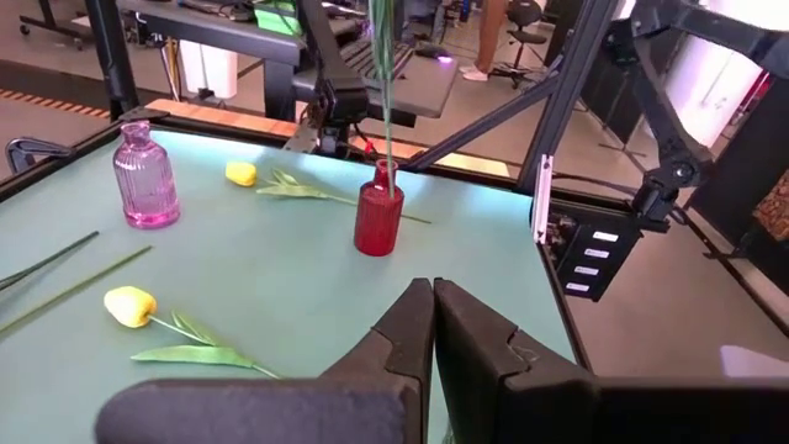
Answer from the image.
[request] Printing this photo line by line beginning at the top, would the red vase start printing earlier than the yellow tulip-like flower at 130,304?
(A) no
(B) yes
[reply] (B) yes
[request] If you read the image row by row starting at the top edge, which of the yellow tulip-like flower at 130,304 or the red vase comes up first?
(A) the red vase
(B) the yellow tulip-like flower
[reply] (A) the red vase
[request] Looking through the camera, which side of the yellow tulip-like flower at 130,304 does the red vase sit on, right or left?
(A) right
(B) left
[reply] (A) right
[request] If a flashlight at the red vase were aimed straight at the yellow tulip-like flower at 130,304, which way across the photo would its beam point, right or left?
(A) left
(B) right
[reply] (A) left
